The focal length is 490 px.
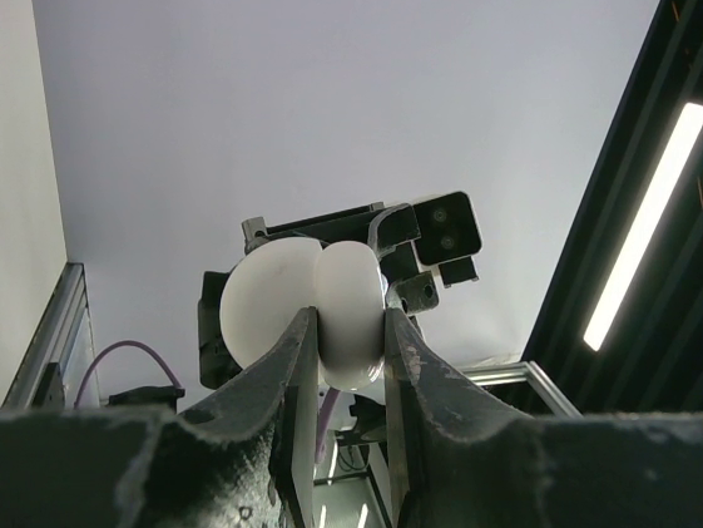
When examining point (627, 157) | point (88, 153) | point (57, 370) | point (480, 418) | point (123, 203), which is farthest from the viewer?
point (627, 157)

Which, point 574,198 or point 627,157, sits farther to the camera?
point 627,157

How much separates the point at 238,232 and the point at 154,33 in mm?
307

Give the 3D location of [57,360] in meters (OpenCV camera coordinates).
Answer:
(-0.354, 0.116, 0.591)

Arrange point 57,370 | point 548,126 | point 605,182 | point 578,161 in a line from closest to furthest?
point 57,370, point 548,126, point 578,161, point 605,182

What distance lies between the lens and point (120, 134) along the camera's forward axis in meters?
0.667

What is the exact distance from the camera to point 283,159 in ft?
2.445

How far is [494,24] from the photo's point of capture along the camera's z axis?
0.724 meters

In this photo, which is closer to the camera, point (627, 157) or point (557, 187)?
point (557, 187)

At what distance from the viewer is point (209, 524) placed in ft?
0.106

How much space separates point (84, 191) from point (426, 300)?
0.604m

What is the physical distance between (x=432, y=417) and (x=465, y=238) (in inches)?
9.91

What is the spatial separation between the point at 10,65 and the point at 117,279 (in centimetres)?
38.1

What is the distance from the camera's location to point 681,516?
30mm

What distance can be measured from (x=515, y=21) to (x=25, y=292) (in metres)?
0.747

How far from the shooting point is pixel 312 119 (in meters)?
0.725

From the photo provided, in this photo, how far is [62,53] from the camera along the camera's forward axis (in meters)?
0.599

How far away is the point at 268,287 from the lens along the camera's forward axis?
0.151 m

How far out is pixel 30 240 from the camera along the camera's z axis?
0.522 m

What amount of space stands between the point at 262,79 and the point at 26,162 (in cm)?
31.5

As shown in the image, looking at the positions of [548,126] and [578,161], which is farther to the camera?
[578,161]

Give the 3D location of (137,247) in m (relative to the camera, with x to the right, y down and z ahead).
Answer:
(-0.331, -0.025, 0.756)

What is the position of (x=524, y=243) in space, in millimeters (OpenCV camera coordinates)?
(342, -40, 959)
